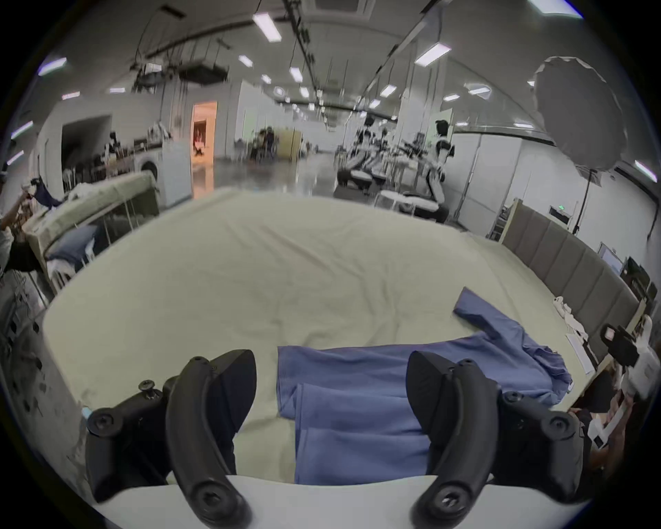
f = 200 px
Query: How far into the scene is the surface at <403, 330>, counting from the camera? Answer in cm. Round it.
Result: 33 cm
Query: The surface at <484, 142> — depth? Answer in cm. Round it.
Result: 221 cm
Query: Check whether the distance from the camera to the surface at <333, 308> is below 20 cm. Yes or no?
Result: No
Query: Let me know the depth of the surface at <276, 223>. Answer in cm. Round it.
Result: 64 cm
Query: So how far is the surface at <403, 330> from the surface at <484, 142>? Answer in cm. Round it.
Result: 382 cm
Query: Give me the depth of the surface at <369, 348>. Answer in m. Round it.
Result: 0.28 m
